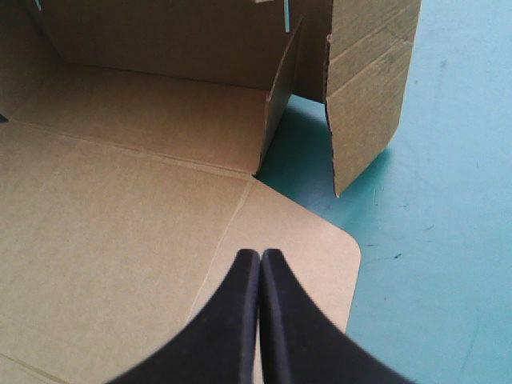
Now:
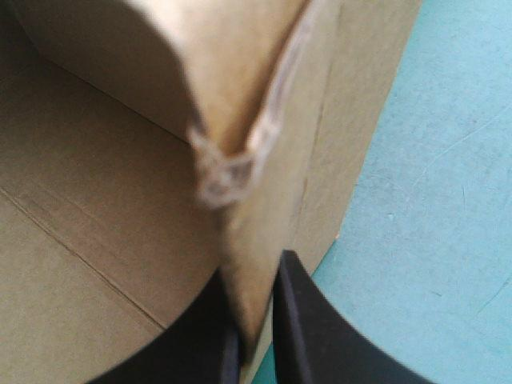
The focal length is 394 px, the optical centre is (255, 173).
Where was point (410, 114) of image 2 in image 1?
hidden
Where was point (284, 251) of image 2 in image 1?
moved
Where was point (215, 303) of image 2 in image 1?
on the gripper
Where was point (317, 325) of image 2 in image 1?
on the gripper
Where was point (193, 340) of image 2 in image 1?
on the gripper
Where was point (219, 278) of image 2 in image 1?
on the gripper
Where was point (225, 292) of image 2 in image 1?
on the gripper
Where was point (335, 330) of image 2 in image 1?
on the gripper
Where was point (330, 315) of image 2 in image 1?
on the gripper
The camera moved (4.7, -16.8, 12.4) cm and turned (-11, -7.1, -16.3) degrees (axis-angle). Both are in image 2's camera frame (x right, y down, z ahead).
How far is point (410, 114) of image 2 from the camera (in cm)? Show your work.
Same point in image 1: hidden, so can't triangulate
Estimated depth ~ 27.5 cm
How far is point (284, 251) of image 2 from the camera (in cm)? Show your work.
Same point in image 1: it moved, so can't triangulate
Estimated depth ~ 11.4 cm
